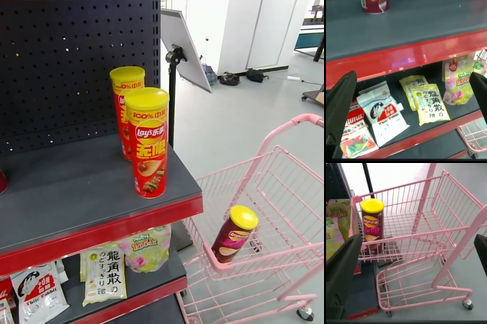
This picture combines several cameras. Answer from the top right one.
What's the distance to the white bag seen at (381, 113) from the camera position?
0.571 m
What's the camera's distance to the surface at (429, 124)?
0.591 m
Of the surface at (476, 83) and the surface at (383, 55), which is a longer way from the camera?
The surface at (383, 55)
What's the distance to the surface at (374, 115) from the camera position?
0.561 m
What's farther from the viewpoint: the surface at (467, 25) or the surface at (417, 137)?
The surface at (417, 137)
